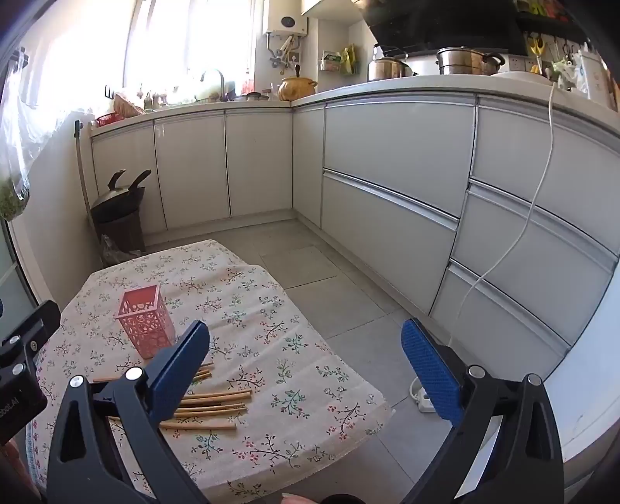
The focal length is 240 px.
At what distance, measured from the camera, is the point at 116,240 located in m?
0.89

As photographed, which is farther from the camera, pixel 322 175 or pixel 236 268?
pixel 322 175

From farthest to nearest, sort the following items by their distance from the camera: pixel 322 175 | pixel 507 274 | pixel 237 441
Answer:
pixel 322 175 > pixel 507 274 > pixel 237 441

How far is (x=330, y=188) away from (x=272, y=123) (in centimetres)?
57.6

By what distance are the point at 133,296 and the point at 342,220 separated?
881mm

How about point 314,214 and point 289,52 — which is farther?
point 289,52

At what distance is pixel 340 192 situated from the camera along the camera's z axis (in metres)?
1.01

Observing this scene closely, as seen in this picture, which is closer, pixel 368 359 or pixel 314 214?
pixel 368 359

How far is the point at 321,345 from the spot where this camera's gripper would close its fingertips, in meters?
0.28

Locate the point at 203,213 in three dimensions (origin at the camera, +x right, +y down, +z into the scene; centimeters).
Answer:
(-61.0, -25.9, 131.8)

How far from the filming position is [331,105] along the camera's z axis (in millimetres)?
896

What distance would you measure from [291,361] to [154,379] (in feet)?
1.02

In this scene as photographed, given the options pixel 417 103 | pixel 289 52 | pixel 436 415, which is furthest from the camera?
pixel 289 52

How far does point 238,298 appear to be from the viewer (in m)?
0.48

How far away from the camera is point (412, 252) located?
0.70 meters

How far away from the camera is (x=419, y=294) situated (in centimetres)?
70.3

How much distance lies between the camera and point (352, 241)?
1010 mm

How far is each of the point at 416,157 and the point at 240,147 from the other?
1.00 metres

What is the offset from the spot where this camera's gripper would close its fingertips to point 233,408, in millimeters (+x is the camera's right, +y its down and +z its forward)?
(-102, 175, 142)

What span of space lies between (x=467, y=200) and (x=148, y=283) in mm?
814

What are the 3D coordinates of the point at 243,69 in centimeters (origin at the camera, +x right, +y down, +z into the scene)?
(-49.6, -148.9, 141.9)

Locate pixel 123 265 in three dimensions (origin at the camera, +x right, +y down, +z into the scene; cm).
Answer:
(-54.3, 2.8, 55.6)

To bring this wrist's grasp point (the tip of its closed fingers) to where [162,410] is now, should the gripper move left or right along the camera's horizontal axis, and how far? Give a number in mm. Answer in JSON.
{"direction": "left", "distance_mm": 51}

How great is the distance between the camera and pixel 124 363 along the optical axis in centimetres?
30.0

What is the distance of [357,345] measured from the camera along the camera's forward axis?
69.8cm

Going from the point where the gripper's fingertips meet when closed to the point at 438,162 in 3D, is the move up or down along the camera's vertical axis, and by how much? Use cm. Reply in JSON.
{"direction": "up", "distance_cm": 28.6}

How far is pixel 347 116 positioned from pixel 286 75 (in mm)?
1220
